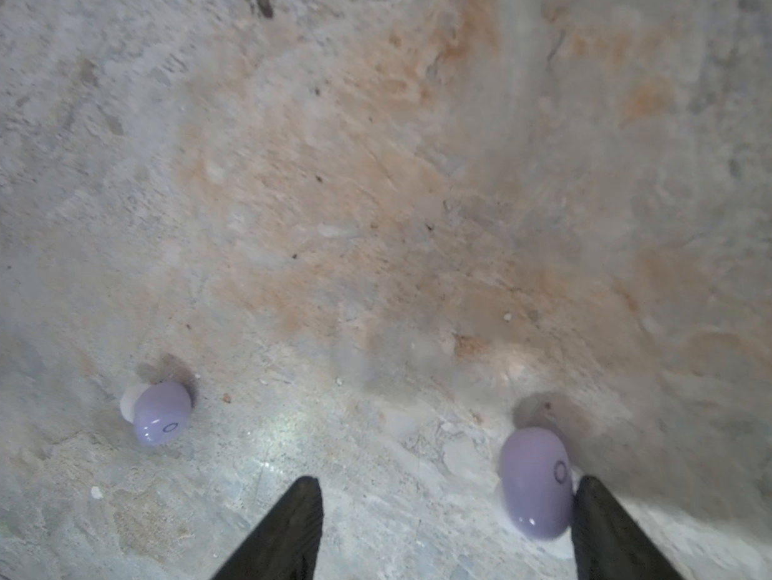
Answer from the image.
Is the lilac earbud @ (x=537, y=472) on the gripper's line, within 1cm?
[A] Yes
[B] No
[B] No
